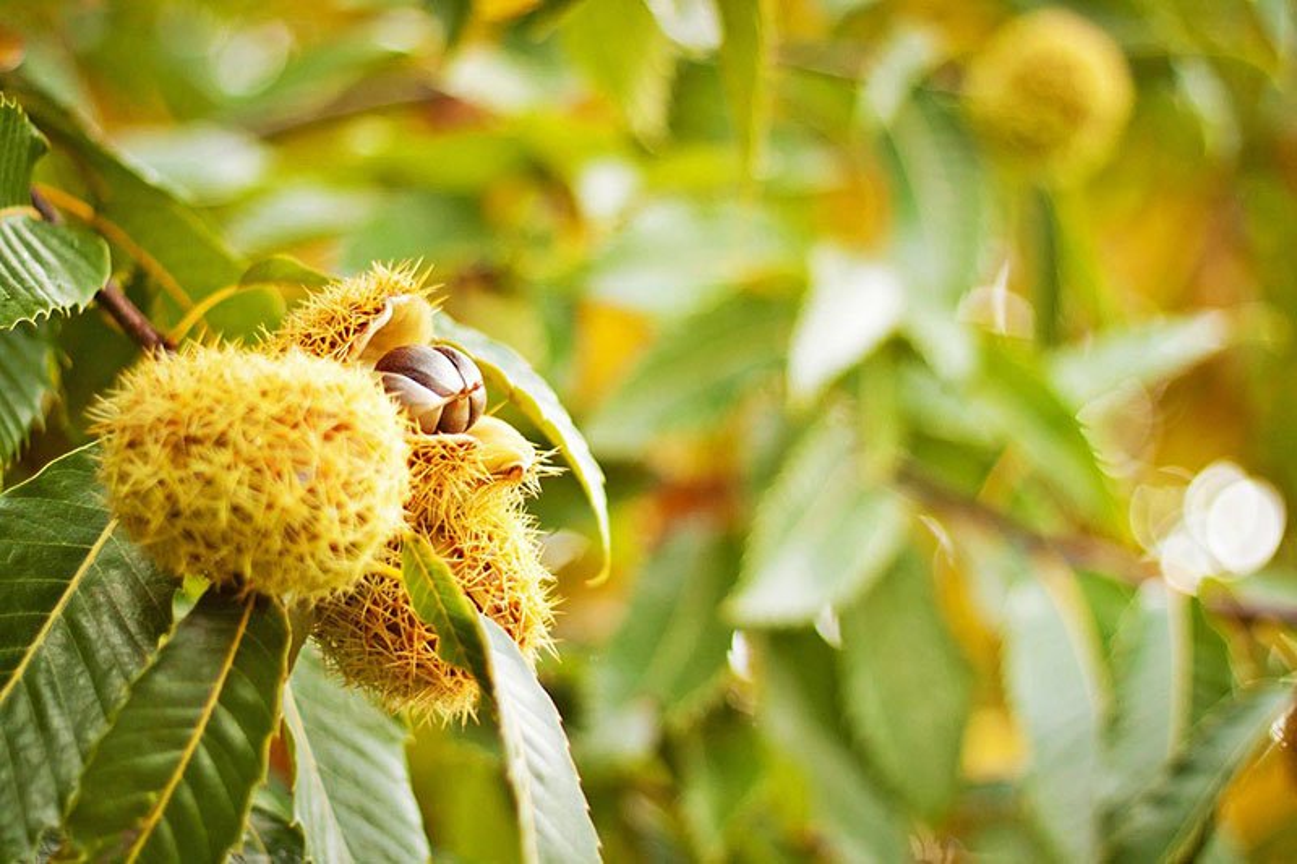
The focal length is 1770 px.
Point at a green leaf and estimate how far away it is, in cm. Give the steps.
Pixel: (905, 686)
Edge pixels: (889, 573), (928, 816)
Size in the image = sqrt((928 - 889)^2 + (816 - 573)^2) = 246 px
Actual size: about 9.5 cm
Depth = focal length * actual size / size in the image = 1770 * 9.5 / 246 = 68.4 cm
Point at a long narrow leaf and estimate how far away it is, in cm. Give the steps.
Pixel: (537, 412)
Edge pixels: (446, 315), (608, 551)
Size in the image = sqrt((608 - 446)^2 + (551 - 315)^2) = 286 px
Actual size: about 5.9 cm
Depth = focal length * actual size / size in the image = 1770 * 5.9 / 286 = 36.5 cm
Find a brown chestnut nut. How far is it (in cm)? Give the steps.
Pixel: (435, 386)
Edge pixels: (383, 355), (480, 414)
Size in the image = sqrt((480 - 383)^2 + (414 - 355)^2) = 114 px
Actual size: about 2.3 cm
Depth = focal length * actual size / size in the image = 1770 * 2.3 / 114 = 35.7 cm
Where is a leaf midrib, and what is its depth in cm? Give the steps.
Pixel: (193, 739)
Edge pixels: (135, 859), (255, 600)
Size in the image = sqrt((255 - 135)^2 + (859 - 600)^2) = 285 px
Actual size: about 5.2 cm
Depth = focal length * actual size / size in the image = 1770 * 5.2 / 285 = 32.3 cm
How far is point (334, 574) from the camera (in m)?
0.330
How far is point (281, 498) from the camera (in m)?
0.322
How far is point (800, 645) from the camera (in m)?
0.708
